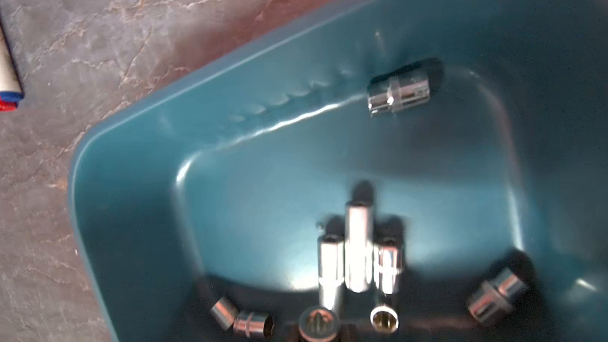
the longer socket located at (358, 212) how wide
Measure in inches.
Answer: 0.6 inches.
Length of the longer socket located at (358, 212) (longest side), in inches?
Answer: 2.0 inches.
